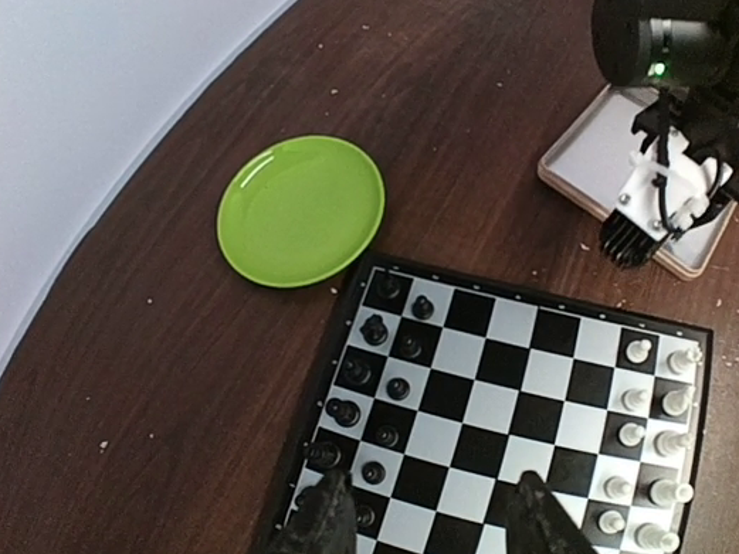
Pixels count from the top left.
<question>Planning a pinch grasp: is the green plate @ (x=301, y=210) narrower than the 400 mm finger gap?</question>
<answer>yes</answer>
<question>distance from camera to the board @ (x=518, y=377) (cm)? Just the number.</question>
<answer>31.8</answer>
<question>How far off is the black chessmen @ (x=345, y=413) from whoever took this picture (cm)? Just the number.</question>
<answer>30.8</answer>
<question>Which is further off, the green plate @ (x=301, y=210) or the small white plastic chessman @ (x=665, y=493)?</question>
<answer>green plate</answer>
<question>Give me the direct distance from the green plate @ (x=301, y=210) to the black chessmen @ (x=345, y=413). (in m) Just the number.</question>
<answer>0.183</answer>
